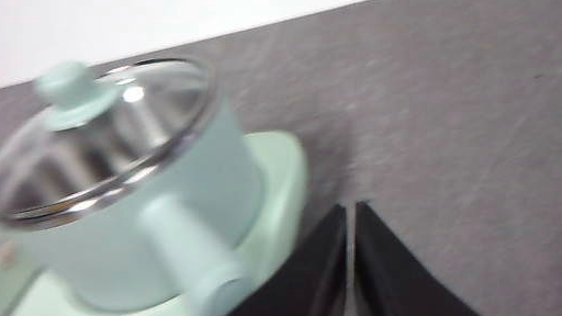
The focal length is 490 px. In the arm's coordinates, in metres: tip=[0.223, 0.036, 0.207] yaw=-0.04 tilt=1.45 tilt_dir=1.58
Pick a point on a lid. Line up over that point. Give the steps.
Lid: pixel (99, 127)
Going straight down, the gripper lands: below the image
Gap right in the image ~ -0.172 m
Gap up in the image ~ 0.167 m
Image right, in the arm's axes = (cos(yaw), sin(yaw)) = (cos(-0.04), sin(-0.04)) = (0.999, -0.040)
Image up, in the arm's axes = (-sin(yaw), cos(yaw)) = (0.040, 0.999)
Move = gap right * image right + gap up * image up = -0.172 * (0.999, -0.040) + 0.167 * (0.040, 0.999) = (-0.165, 0.174) m
Goal = tip + move = (0.223, 0.036) + (-0.165, 0.174) = (0.058, 0.210) m
Length of the move = sqrt((-0.165)**2 + 0.174**2) = 0.240 m
Lined up to begin with (within 0.02 m)? 0.240 >= 0.02, so no
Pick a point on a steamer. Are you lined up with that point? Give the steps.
Steamer: pixel (143, 214)
Going straight down, the gripper lands: below the image
Gap right in the image ~ -0.140 m
Gap up in the image ~ 0.114 m
Image right, in the arm's axes = (cos(yaw), sin(yaw)) = (cos(-0.04), sin(-0.04)) = (0.999, -0.040)
Image up, in the arm's axes = (-sin(yaw), cos(yaw)) = (0.040, 0.999)
Move = gap right * image right + gap up * image up = -0.140 * (0.999, -0.040) + 0.114 * (0.040, 0.999) = (-0.135, 0.119) m
Goal = tip + move = (0.223, 0.036) + (-0.135, 0.119) = (0.088, 0.155) m
Length of the move = sqrt((-0.135)**2 + 0.119**2) = 0.180 m
Lined up (within 0.02 m)? 0.180 >= 0.02, so no
